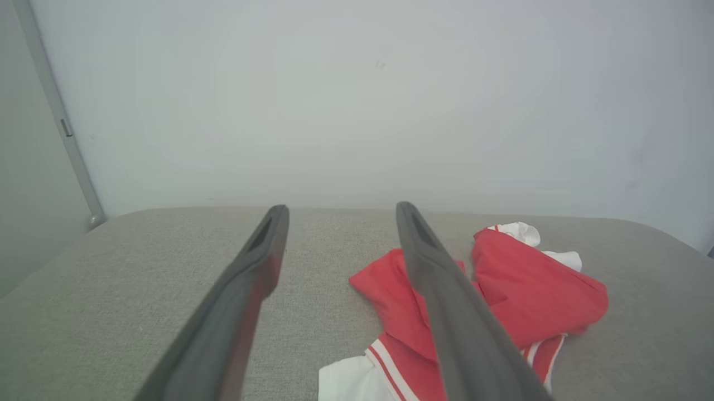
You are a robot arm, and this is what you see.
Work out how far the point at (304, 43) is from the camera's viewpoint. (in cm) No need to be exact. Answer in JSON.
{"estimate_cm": 53}
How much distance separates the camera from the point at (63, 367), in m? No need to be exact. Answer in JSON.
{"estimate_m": 0.22}
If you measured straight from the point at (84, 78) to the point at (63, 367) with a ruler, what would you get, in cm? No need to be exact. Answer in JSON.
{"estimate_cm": 57}
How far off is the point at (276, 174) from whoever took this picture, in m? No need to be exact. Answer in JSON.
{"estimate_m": 0.64}
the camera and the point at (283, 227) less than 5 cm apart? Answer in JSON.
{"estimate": false}
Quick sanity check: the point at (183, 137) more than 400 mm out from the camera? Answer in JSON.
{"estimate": true}
